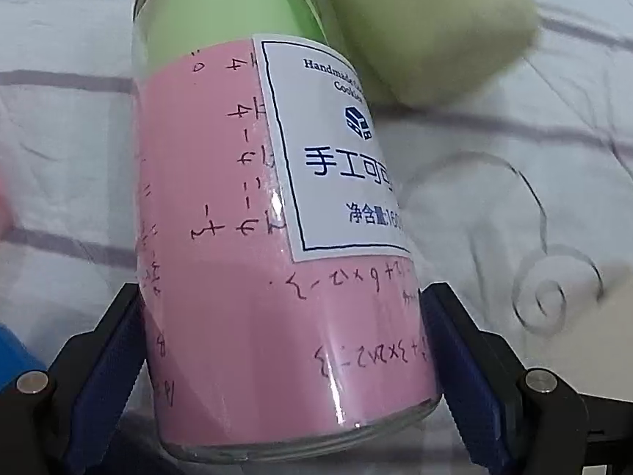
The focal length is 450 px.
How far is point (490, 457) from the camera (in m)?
0.063
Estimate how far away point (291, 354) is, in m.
0.079
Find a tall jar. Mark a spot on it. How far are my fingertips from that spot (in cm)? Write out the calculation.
Where the fingertips would meet: pixel (282, 291), depth ≈ 13.1 cm
Tall jar: pixel (286, 343), depth ≈ 8.0 cm
Ahead = object depth - fingertip depth = 8.0 - 13.1 = -5.1 cm
Right of the fingertips ≈ 0.1 cm
Down from the fingertips ≈ -0.3 cm
Distance = √(ahead² + right² + down²) = √((-5.1)² + 0.1² + (-0.3)²) = 5.1 cm
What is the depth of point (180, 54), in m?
0.105
